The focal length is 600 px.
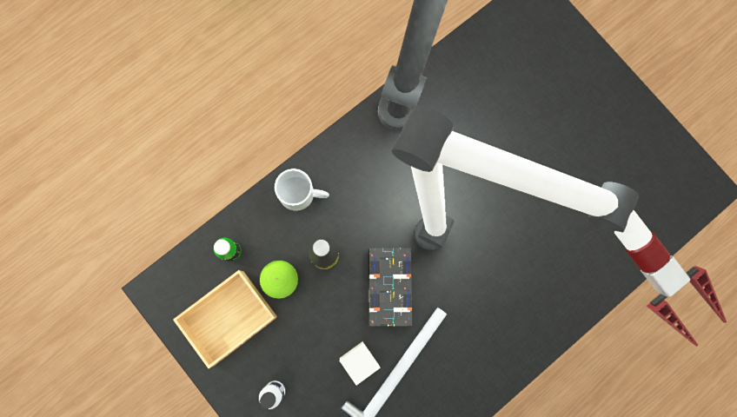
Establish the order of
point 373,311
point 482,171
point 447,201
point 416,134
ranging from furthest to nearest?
point 447,201 → point 373,311 → point 482,171 → point 416,134

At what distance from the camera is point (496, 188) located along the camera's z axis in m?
1.373

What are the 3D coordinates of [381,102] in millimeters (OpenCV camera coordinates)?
(31, -239, 1358)

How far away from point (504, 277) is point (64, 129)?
181.2 cm

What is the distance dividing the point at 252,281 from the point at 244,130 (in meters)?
1.124

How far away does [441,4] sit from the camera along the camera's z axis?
3.111ft

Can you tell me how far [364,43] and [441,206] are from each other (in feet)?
5.061

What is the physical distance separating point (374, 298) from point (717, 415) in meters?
1.690

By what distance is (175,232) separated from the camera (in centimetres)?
225.2

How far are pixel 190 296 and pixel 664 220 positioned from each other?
1.084m

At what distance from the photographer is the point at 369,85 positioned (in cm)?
236.8

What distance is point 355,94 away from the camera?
7.743 ft

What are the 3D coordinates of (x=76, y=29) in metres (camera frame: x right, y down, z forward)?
(-1.152, -0.704, 2.359)

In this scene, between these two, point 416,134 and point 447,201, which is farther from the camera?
point 447,201

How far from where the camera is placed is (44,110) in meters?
2.305

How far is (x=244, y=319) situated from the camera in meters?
1.305

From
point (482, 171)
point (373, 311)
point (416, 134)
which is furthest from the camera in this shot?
point (373, 311)

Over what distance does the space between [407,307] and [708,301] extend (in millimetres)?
569

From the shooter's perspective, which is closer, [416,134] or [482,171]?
[416,134]

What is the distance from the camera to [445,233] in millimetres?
1231

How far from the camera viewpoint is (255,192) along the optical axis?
1351 millimetres

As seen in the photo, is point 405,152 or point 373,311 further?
point 373,311

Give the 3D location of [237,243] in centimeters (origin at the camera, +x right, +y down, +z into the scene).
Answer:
(-28.9, 7.8, 132.1)
